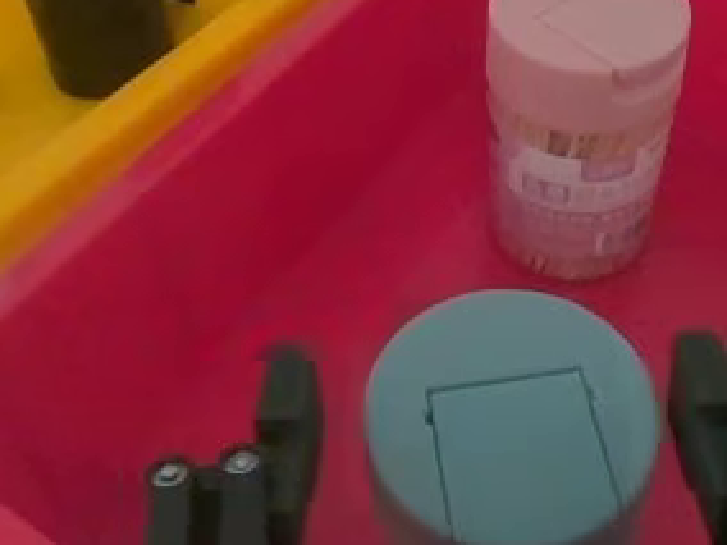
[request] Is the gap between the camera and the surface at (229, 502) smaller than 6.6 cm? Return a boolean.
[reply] false
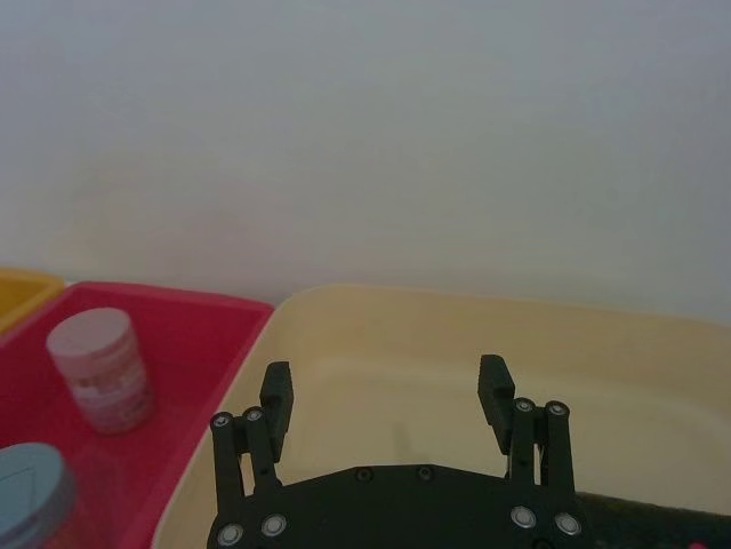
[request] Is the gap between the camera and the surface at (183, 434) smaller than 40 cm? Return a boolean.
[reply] true
